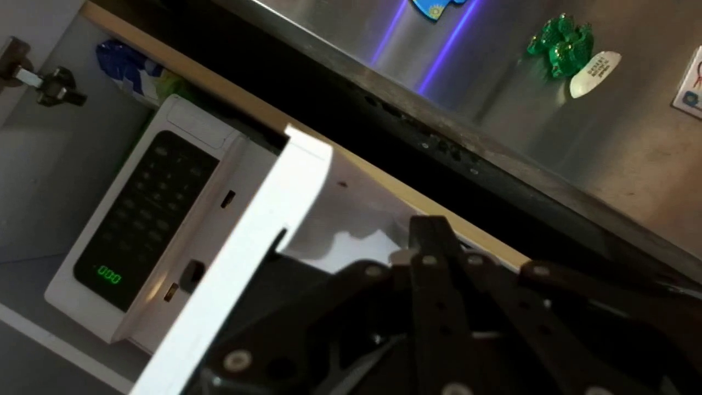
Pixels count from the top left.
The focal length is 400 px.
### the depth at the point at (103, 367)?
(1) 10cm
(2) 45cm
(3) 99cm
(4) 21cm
2

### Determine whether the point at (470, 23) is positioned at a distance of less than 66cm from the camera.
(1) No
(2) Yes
2

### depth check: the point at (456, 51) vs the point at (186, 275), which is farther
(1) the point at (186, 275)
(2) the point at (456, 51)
1

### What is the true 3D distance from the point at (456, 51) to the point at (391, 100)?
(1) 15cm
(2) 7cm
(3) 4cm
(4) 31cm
2

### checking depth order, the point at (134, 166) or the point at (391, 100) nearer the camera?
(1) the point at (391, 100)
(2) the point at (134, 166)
1

